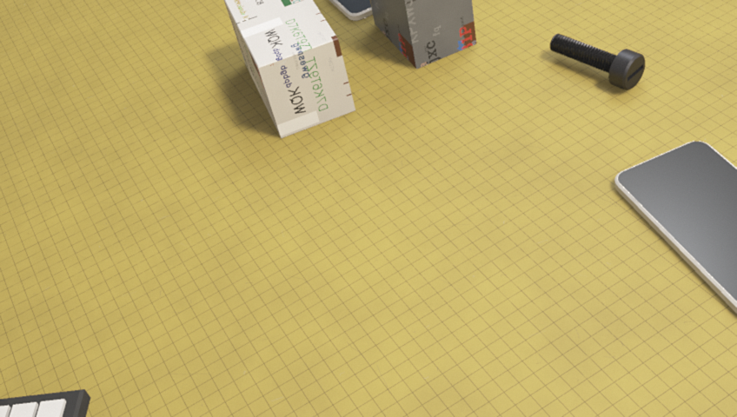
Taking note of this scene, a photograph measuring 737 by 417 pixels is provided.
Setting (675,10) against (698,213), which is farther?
(675,10)

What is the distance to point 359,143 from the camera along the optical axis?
0.707m

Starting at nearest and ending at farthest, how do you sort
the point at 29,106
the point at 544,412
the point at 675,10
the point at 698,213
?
the point at 544,412 < the point at 698,213 < the point at 675,10 < the point at 29,106

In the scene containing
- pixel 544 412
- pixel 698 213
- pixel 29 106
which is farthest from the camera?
pixel 29 106

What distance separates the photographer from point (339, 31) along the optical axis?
2.725 feet

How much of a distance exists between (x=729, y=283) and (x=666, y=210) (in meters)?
0.072

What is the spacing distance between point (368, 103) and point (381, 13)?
4.01 inches

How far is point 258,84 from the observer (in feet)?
2.461

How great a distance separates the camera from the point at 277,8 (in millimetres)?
736

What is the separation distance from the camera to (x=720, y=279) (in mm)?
539

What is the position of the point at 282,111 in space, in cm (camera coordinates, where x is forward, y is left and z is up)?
(71.3, 7.1, 8.0)

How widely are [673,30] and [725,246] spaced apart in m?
0.255

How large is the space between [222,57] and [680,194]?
0.451 meters

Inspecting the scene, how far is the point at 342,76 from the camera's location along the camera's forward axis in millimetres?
711

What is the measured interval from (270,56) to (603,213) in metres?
0.284

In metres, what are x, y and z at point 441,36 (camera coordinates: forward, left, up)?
(0.753, -0.063, 0.150)

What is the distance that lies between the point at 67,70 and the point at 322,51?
1.056ft

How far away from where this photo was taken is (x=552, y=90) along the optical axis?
2.332ft

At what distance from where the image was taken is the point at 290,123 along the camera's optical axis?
72.3cm

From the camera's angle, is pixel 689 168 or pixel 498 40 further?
pixel 498 40

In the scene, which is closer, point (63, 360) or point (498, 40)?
point (63, 360)

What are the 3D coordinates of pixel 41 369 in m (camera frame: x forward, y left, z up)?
(0.597, 0.226, -0.111)

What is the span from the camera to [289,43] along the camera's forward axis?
0.694 metres
